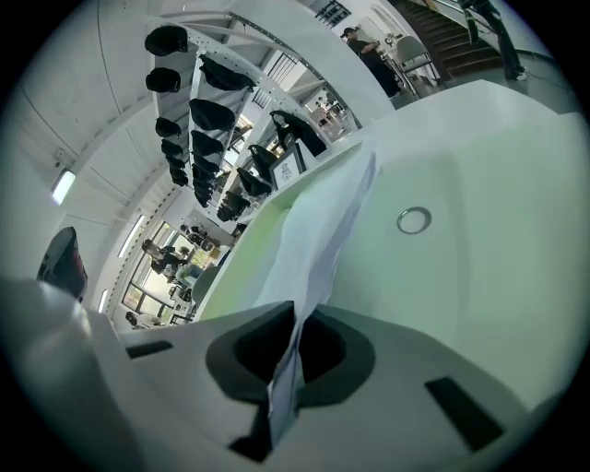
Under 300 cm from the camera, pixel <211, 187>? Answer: Yes.
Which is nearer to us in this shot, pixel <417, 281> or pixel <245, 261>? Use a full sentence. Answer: Weighing pixel <417, 281> against pixel <245, 261> for camera distance, the nearer is pixel <417, 281>.
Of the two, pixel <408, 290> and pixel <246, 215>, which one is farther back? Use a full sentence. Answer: Comparing pixel <246, 215> and pixel <408, 290>, the more distant object is pixel <246, 215>.
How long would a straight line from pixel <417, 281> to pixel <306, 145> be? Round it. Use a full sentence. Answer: Measured in 3D, the distance from pixel <417, 281> to pixel <306, 145> is 52 cm.
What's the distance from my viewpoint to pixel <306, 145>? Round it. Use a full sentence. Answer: The range from the camera to pixel <306, 145> is 45 cm.
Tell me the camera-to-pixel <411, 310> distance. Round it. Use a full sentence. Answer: The distance from the camera to pixel <411, 310> is 6 cm.
